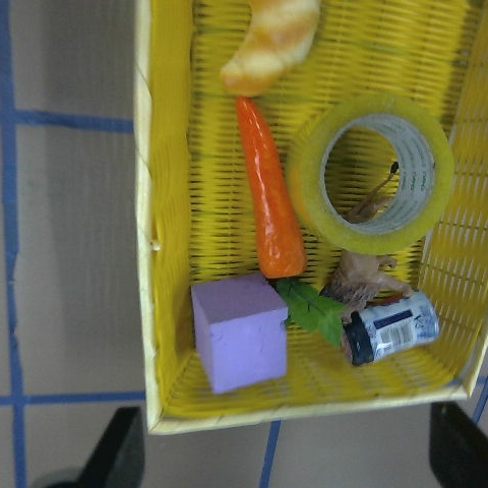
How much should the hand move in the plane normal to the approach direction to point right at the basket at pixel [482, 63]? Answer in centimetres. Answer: 16.8 centimetres right; 17.9 centimetres up
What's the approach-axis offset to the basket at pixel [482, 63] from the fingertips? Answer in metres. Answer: Roughly 0.218 metres
